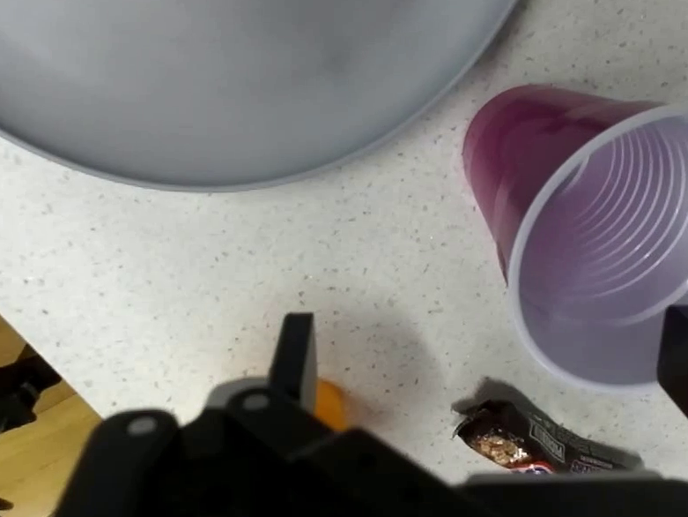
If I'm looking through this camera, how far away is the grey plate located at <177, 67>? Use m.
The grey plate located at <177, 67> sits about 0.255 m away.
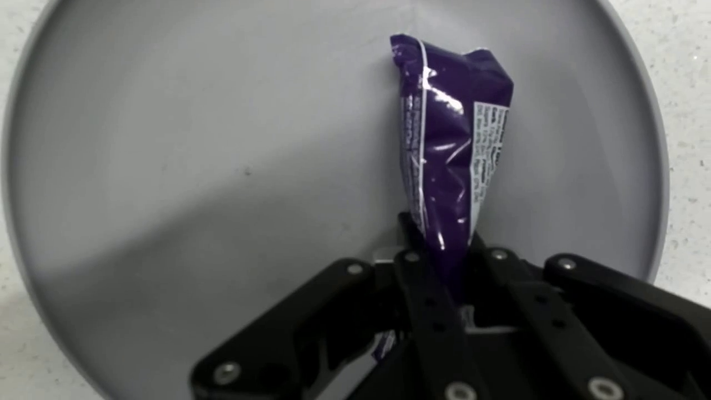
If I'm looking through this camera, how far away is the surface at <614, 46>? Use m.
The surface at <614, 46> sits about 0.153 m away.
